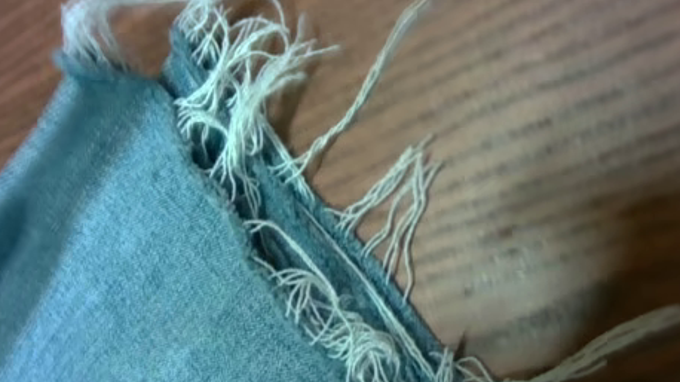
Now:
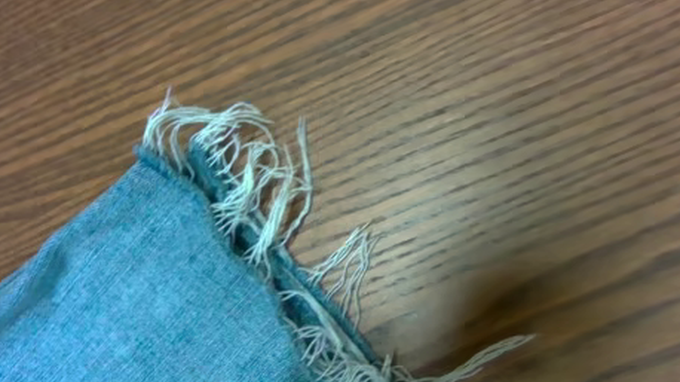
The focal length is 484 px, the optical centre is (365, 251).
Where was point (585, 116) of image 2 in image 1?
out of view
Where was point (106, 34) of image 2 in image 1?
out of view
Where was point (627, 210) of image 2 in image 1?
out of view
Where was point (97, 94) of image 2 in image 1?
out of view
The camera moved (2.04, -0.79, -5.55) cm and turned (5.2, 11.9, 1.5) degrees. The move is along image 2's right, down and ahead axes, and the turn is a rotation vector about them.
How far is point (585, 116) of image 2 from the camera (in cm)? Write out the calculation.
Same point in image 1: out of view, so can't triangulate
Estimated depth ~ 13.5 cm
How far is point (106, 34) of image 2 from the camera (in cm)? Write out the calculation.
Same point in image 1: out of view, so can't triangulate
Estimated depth ~ 16.7 cm
